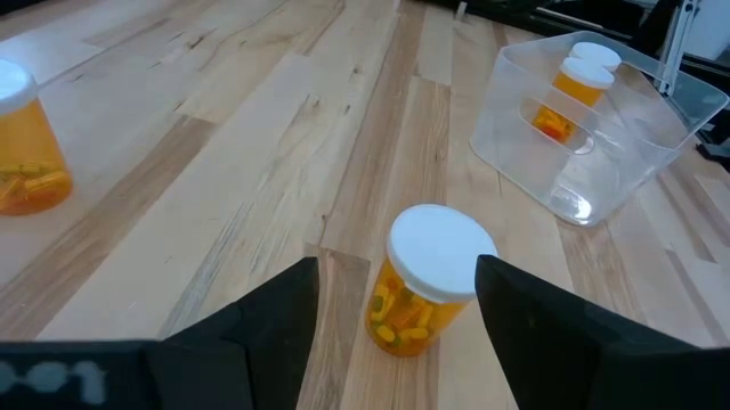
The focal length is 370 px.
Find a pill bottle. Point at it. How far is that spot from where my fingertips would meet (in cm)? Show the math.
Where the fingertips would meet: at (402, 273), depth ≈ 11.0 cm
Pill bottle: at (439, 240), depth ≈ 15.5 cm
Ahead = object depth - fingertip depth = 15.5 - 11.0 = 4.5 cm
Right of the fingertips ≈ 2.0 cm
Down from the fingertips ≈ -0.6 cm
Straight-line distance = sqrt(ahead^2 + right^2 + down^2) = sqrt(4.5^2 + 2.0^2 + (-0.6)^2) = 5.0 cm
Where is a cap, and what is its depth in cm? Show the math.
Location: (591, 51)
Edge pixels: (573, 46), (619, 63)
Span in pixels = sqrt((619 - 573)^2 + (63 - 46)^2) = 49 px
Actual span ≈ 4.4 cm
Distance = focal length * actual span / span in pixels = 370 * 4.4 / 49 = 33.2 cm
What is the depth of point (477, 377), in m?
0.189
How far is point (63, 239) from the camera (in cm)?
19.2
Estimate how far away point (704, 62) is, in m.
0.641
